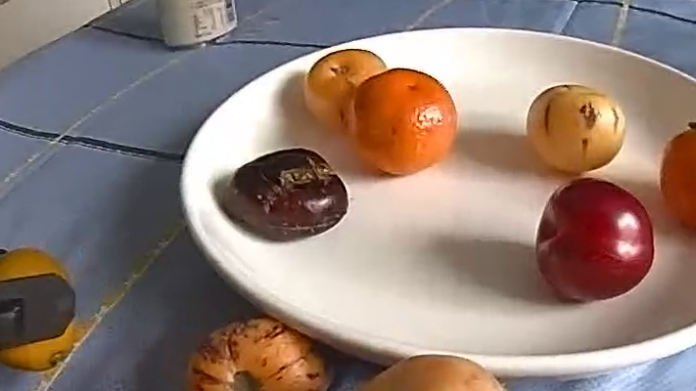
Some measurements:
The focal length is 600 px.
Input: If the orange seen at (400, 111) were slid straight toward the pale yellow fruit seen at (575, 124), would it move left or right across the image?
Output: Right
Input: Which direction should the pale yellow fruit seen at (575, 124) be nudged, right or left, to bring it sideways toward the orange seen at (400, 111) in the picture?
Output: Left
